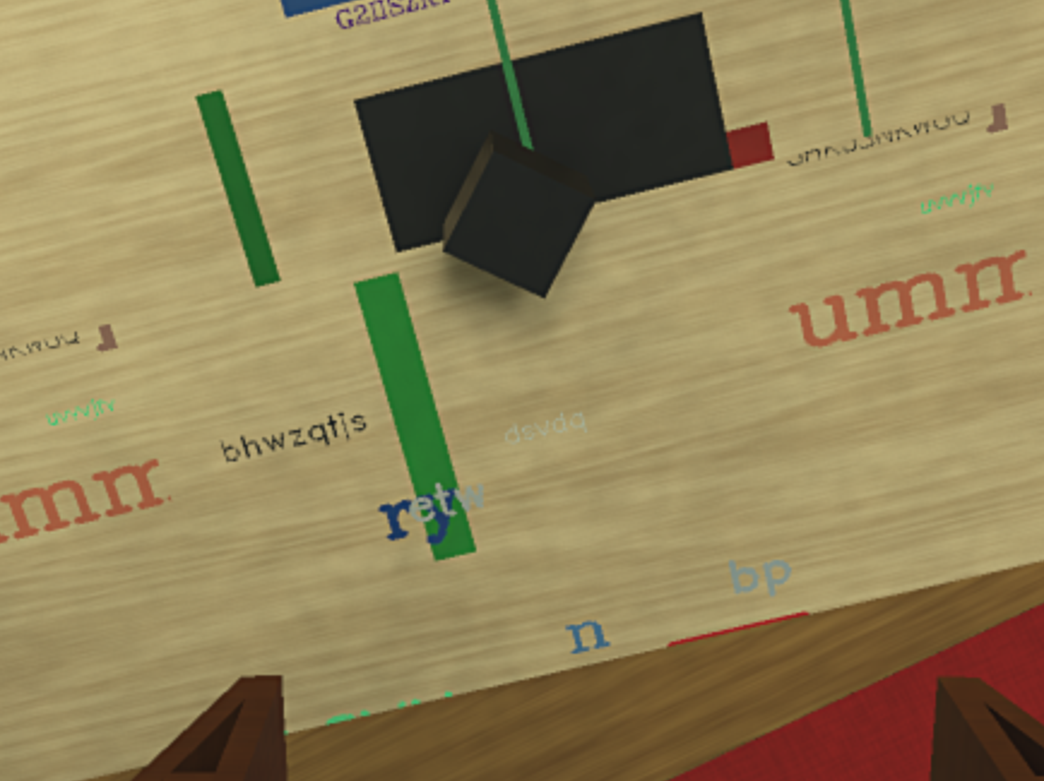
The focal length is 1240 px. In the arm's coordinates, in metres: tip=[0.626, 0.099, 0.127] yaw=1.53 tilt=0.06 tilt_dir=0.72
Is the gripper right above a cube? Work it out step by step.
Cube: pixel (518, 215)
Going straight down, the gripper lands at: (521, 232)
Gap right in the picture: about 0.000 m
Gap up in the picture: about 0.005 m
Picture right, in the arm's axes = (cos(yaw), sin(yaw)) = (cos(1.53), sin(1.53)) = (0.041, 0.999)
Picture up, in the arm's axes = (-sin(yaw), cos(yaw)) = (-0.999, 0.041)
Move = gap right * picture right + gap up * picture up = 0.000 * (0.041, 0.999) + 0.005 * (-0.999, 0.041) = (-0.005, 0.000) m
New position = tip + move = (0.626, 0.099) + (-0.005, 0.000) = (0.621, 0.099) m
Distance to move = sqrt((-0.005)^2 + 0.000^2) = 0.005 m
Lined up (within 0.02 m)? 0.005 < 0.02, so yes
